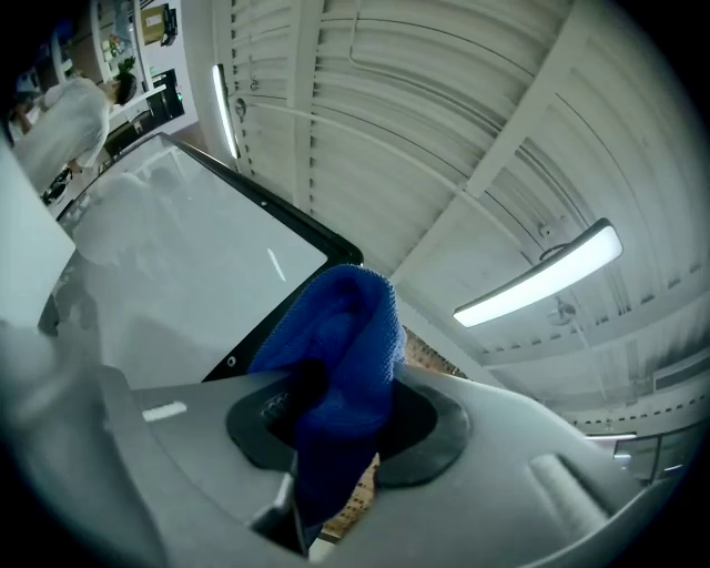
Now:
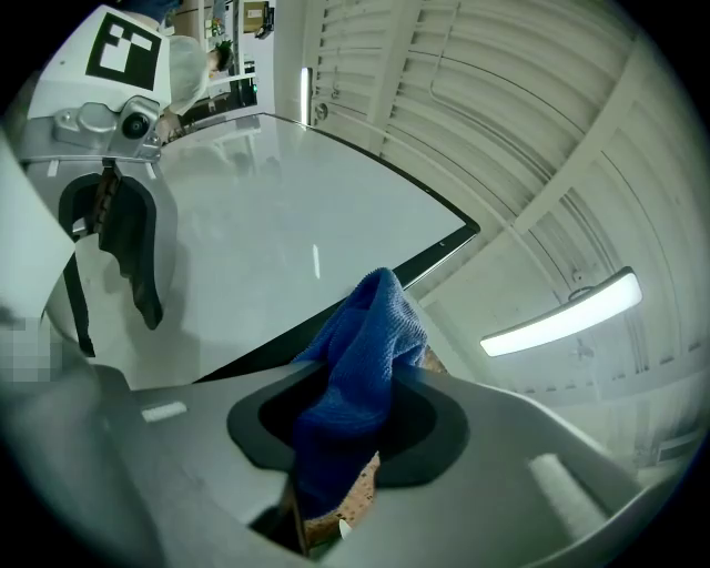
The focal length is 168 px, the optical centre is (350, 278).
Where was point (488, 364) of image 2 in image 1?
[469, 332]
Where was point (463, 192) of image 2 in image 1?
[405, 162]
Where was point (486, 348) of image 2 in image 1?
[461, 320]
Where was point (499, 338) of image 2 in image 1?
[474, 308]
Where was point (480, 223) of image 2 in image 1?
[430, 192]
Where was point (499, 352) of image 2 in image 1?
[476, 321]
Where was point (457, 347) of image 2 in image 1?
[434, 321]
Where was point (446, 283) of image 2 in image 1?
[407, 262]
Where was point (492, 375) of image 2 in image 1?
[475, 340]
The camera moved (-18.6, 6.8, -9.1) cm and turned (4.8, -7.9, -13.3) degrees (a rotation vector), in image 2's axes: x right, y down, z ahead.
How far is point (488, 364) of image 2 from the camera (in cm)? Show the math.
Same point in image 1: (469, 332)
Lens distortion: too large to triangulate
Estimated depth ≈ 140.9 cm
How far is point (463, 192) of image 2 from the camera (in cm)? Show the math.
Same point in image 1: (405, 162)
Lens distortion: too large to triangulate
Estimated depth ≈ 108.5 cm
